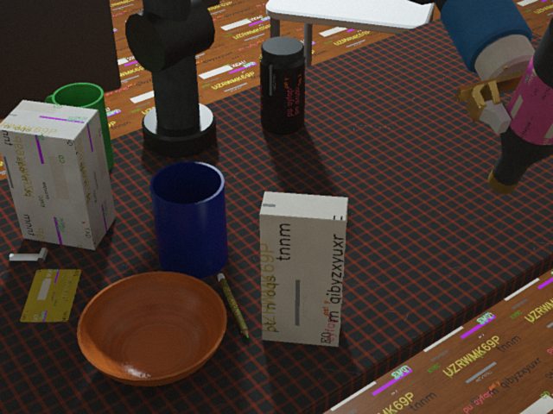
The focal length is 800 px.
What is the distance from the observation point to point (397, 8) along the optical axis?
7.071 ft

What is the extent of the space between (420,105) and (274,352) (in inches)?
22.03

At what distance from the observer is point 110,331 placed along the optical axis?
0.868 m

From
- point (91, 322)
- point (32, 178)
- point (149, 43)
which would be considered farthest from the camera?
point (149, 43)

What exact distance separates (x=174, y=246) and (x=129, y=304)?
0.086 m

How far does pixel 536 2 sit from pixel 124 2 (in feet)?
5.542

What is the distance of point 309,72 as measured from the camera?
1347 millimetres

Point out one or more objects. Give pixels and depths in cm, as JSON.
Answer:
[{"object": "card", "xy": [51, 296], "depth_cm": 93.0}, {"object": "bottle", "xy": [528, 120], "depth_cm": 70.7}]

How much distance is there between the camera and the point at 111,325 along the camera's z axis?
872 mm

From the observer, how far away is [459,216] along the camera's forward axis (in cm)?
104.4

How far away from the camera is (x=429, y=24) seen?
1.490 meters

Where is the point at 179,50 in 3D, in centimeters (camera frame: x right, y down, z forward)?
(-12.8, -20.7, 105.6)

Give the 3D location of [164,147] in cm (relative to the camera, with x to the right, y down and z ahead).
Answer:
(-16.0, -8.4, 114.0)

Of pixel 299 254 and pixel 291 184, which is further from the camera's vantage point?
pixel 291 184

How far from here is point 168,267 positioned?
0.952m

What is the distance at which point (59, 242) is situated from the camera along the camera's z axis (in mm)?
1001

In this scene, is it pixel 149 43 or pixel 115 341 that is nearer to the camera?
pixel 115 341

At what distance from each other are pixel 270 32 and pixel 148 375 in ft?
5.003
